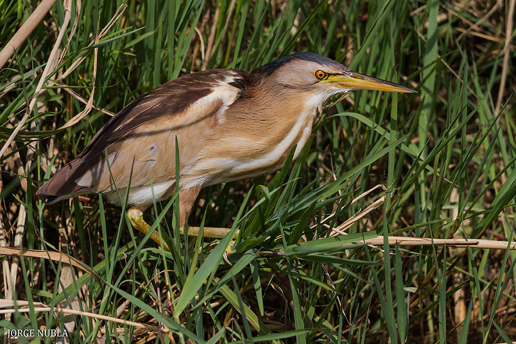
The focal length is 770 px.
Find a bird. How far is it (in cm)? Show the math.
Pixel: (206, 134)
Endpoints: (39, 196), (407, 88)
Size in the image = √((407 - 39)² + (196 - 88)²) = 384 px
True size ≈ 25.0 cm
Distance from the camera = focal length × true size / size in the image = 770 × 25.0 / 384 = 50.1 cm
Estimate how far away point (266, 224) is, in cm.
44.0
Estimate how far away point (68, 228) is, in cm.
54.3
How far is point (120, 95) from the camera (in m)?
0.569
